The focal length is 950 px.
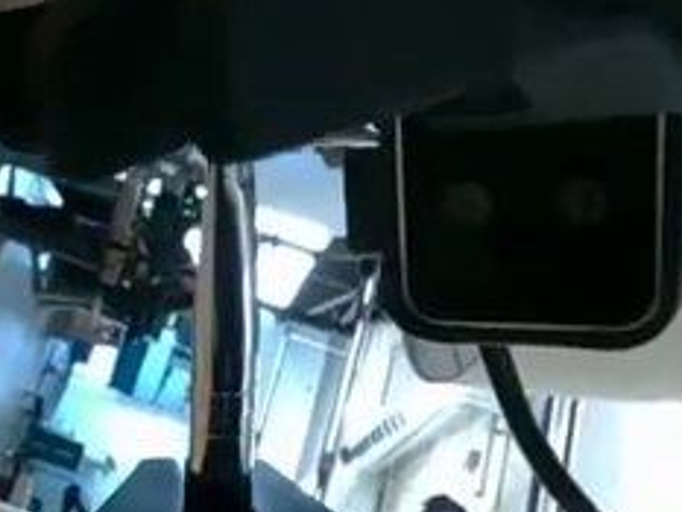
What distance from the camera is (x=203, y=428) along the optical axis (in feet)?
0.31

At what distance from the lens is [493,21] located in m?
0.09

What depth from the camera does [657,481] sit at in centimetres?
300.7

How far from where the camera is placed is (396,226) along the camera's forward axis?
183 millimetres

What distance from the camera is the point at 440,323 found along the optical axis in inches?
7.21

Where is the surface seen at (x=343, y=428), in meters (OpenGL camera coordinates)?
(0.002, -0.770, -4.303)

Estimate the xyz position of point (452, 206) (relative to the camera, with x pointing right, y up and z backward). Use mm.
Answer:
(19, 8, -179)

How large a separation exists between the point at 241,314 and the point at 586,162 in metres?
0.10

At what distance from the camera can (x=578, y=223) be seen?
0.573ft

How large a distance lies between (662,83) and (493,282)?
0.218 feet

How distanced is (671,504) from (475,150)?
2948mm

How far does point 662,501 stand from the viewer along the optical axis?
9.644 feet

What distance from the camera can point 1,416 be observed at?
4121 mm

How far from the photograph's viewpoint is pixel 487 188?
6.98 inches

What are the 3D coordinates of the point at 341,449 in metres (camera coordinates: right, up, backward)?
(-0.010, -0.860, -4.289)

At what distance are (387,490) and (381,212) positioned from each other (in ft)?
13.96
